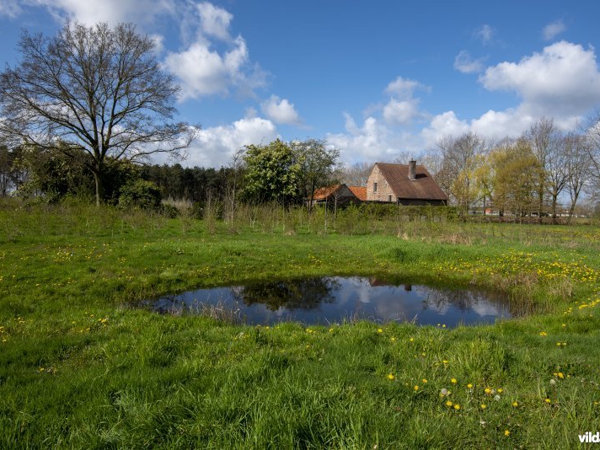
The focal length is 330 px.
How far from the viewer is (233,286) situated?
32.8 ft

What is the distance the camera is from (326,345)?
4.61 metres

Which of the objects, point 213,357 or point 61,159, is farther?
point 61,159

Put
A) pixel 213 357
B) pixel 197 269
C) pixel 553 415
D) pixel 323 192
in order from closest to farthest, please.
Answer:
pixel 553 415 → pixel 213 357 → pixel 197 269 → pixel 323 192

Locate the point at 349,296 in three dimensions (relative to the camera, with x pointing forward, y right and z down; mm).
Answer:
(9304, 1387, 1996)

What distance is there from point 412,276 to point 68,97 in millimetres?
25441

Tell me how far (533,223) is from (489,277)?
34.3 metres

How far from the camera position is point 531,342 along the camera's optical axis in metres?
4.84

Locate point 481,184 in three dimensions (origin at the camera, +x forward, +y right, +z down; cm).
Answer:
(4719, 2600, -571)

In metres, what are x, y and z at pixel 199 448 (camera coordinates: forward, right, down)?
(2.35, -0.70, 1.57)

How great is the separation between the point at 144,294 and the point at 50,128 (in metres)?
21.5

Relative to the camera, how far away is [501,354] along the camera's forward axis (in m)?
3.79

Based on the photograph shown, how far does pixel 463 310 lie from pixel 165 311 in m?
6.98

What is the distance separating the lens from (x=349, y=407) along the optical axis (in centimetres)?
271

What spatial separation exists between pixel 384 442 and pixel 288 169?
104ft

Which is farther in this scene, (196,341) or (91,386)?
(196,341)

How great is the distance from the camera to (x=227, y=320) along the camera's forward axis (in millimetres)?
6370

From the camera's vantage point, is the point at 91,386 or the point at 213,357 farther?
the point at 213,357

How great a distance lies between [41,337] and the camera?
4.83 metres

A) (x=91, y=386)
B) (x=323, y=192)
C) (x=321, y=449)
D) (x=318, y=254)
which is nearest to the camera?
(x=321, y=449)

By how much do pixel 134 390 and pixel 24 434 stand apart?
0.78 metres

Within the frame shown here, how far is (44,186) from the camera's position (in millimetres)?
26596

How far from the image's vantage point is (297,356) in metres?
4.15
